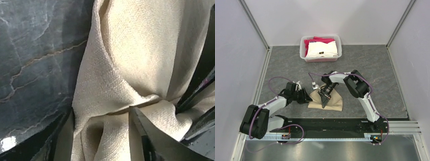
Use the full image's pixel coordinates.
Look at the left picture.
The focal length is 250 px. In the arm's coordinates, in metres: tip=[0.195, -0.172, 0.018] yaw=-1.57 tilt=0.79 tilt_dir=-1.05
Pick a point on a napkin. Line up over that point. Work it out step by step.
Napkin: pixel (144, 35)
Where the gripper would land: (100, 113)
Gap right in the picture ≈ 0.048 m
Gap up in the picture ≈ 0.033 m
Picture right, in the arm's axes = (cos(yaw), sin(yaw)) = (cos(-1.57), sin(-1.57)) = (0.001, -1.000)
Picture up, in the arm's axes = (-sin(yaw), cos(yaw)) = (1.000, 0.001)
Move = gap right * picture right + gap up * picture up = 0.048 * (0.001, -1.000) + 0.033 * (1.000, 0.001) = (0.033, -0.048) m
Target = tip + move = (0.195, -0.172) + (0.033, -0.048) = (0.228, -0.220) m
Distance to move = sqrt(0.033^2 + (-0.048)^2) = 0.058 m
Lined up to begin with (within 0.02 m)? 0.058 >= 0.02, so no
